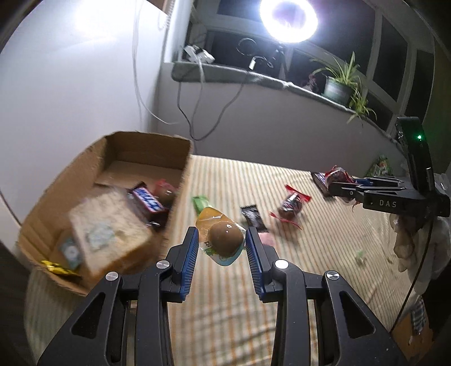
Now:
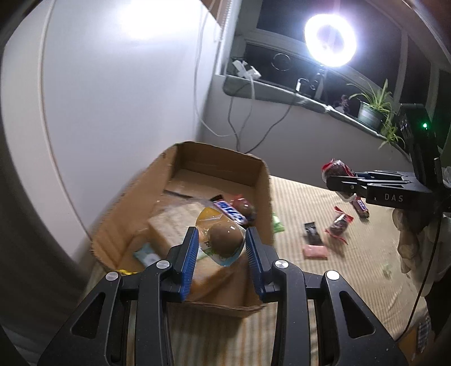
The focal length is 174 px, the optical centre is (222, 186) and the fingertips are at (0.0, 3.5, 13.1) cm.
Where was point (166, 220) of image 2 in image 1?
[79, 213]
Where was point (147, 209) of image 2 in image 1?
[72, 203]
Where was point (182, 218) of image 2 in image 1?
[93, 209]
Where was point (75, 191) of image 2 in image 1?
[9, 189]
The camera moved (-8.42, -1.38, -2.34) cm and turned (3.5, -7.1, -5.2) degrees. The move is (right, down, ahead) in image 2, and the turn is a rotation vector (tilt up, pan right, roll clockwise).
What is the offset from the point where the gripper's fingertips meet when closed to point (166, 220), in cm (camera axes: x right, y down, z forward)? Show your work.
Match in image 1: (79, 213)
Lens distortion: too large to triangulate
Depth by eye ≈ 19.0 cm
Right of the camera ≈ -6.4 cm
Down from the camera ≈ 3.9 cm
From the fingertips = (right, down, depth) − fingertips = (-6.4, 3.9, 19.0) − (0.0, 3.5, 13.1) = (-6.4, 0.4, 5.9) cm
Between the fingers? no
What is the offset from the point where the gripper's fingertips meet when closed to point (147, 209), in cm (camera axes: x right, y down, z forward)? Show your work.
Match in image 1: (72, 203)
Lens distortion: too large to triangulate
Depth by eye ≈ 22.9 cm
Right of the camera ≈ -10.6 cm
Down from the camera ≈ 3.1 cm
From the fingertips = (right, down, depth) − fingertips = (-10.6, 3.1, 22.9) − (0.0, 3.5, 13.1) = (-10.6, -0.4, 9.8) cm
Between the fingers? no
